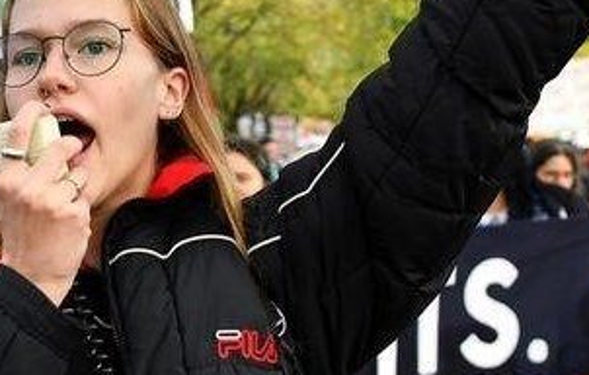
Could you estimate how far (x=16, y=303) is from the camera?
1445 mm

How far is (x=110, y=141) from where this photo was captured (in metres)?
1.66

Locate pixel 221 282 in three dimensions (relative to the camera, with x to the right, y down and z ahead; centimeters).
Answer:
(-8, 10, 162)

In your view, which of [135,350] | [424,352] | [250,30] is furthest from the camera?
[250,30]

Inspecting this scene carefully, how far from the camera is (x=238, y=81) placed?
42891mm

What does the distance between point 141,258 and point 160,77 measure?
9.3 inches

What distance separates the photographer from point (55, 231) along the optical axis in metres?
1.46

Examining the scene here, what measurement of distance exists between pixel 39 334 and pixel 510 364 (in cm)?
326

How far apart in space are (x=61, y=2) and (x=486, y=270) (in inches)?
121

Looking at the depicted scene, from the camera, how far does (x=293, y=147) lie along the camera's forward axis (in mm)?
40051

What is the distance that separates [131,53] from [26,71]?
114mm

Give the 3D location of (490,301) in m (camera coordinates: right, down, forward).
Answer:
(0.57, 0.33, 4.62)

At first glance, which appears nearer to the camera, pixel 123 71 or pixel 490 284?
pixel 123 71

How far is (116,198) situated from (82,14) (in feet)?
0.67

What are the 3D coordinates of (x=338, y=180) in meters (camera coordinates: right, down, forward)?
(0.05, -0.01, 1.70)

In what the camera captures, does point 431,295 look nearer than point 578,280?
Yes

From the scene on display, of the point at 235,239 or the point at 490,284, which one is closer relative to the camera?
the point at 235,239

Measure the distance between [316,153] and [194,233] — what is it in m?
0.20

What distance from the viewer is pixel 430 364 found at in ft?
14.9

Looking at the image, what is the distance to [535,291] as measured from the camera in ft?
15.2

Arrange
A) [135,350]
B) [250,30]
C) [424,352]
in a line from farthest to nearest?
1. [250,30]
2. [424,352]
3. [135,350]

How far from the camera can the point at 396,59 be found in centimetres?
164

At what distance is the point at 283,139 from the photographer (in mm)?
41667
